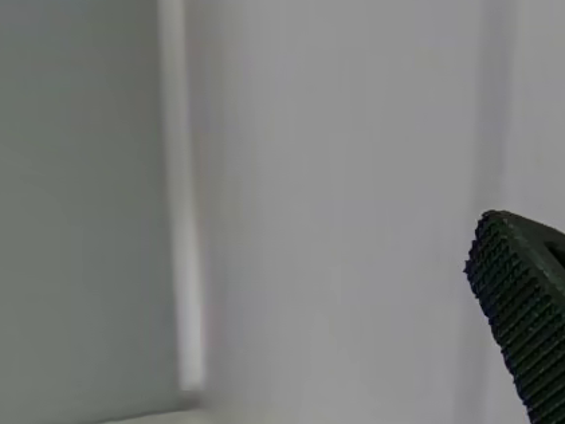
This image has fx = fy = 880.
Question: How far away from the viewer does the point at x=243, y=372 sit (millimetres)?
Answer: 789

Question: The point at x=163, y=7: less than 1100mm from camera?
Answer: Yep

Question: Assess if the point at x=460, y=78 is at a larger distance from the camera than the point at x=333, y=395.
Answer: Nope

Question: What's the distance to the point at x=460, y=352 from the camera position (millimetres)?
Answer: 479

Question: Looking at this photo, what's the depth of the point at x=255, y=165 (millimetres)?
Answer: 701

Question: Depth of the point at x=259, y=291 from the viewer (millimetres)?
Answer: 729

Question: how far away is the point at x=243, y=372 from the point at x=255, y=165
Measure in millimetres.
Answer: 200

